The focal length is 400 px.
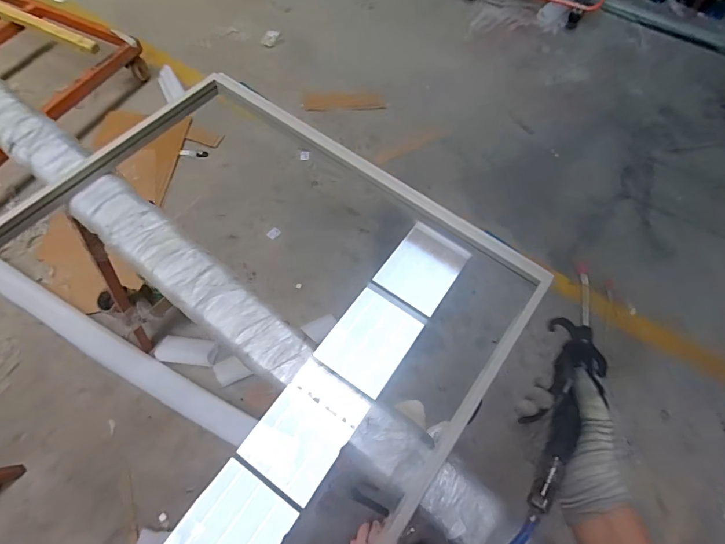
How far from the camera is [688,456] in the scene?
1309 millimetres

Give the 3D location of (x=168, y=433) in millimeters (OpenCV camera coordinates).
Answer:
(-620, 518, 1290)

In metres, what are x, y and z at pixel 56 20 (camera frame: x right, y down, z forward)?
(-1.461, -1.202, 1.924)

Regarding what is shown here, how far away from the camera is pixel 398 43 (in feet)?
6.75

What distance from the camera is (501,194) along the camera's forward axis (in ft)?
6.11

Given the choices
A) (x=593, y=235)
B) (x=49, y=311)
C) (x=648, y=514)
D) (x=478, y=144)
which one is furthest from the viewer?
(x=478, y=144)

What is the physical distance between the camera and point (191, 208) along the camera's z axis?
1.71 meters

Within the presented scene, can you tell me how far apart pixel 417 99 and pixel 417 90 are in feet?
0.17

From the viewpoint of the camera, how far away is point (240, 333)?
566 mm

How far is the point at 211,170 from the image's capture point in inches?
72.47

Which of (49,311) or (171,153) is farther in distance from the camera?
(171,153)

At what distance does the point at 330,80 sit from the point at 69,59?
1324 mm

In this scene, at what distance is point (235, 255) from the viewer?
64.12 inches

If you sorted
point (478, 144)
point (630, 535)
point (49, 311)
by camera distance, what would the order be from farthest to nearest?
point (478, 144) > point (49, 311) > point (630, 535)

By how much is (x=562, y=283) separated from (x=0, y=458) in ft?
6.78

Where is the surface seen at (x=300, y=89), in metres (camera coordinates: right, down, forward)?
(-0.316, -0.937, 2.067)

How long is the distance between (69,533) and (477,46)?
2607 millimetres

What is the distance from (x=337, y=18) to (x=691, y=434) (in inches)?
96.12

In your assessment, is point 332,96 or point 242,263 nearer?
point 242,263

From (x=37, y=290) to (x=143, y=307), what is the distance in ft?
1.84

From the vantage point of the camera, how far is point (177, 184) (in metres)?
1.75

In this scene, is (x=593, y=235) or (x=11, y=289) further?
(x=593, y=235)

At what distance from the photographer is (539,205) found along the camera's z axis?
71.14 inches
